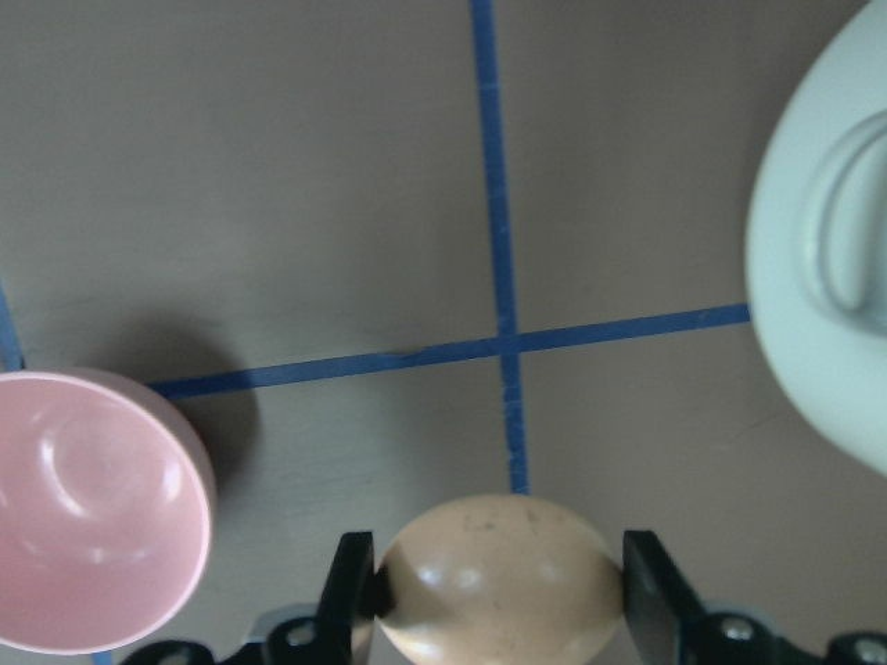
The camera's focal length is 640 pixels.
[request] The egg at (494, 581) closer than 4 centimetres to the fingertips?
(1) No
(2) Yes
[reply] 2
